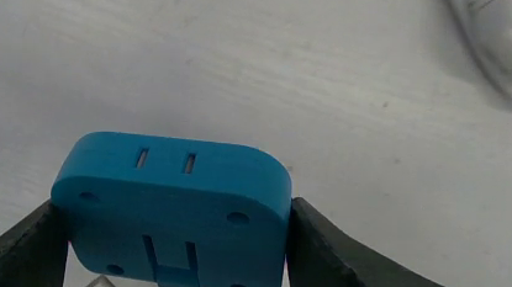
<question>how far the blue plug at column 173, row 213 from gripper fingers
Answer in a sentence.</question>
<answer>The distance from the fingertips to the blue plug at column 173, row 213 is 2.5 centimeters.</answer>
